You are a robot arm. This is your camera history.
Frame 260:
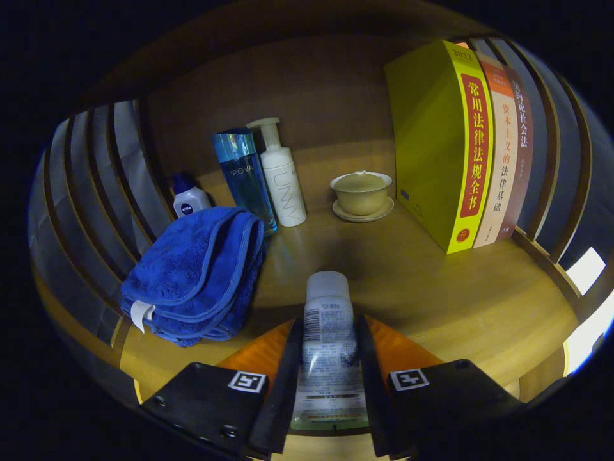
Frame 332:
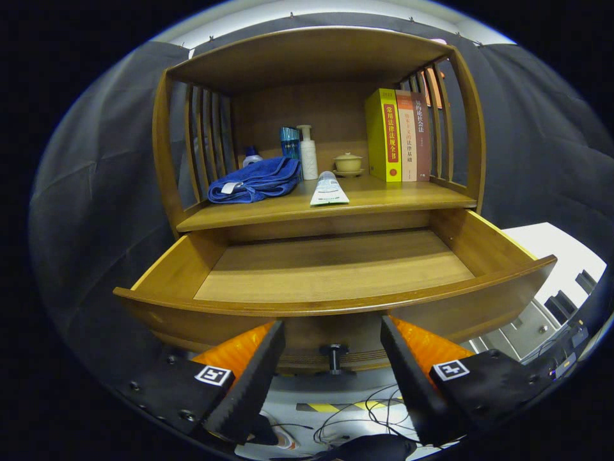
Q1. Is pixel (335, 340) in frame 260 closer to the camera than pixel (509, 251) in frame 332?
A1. Yes.

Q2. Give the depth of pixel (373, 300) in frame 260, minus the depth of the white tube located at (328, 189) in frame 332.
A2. -175 mm.

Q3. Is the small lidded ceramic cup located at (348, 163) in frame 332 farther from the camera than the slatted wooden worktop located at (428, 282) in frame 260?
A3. Yes.

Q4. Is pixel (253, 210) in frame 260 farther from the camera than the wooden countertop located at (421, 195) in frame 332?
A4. No.

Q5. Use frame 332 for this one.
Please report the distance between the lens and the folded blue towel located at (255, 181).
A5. Approximately 408 mm.

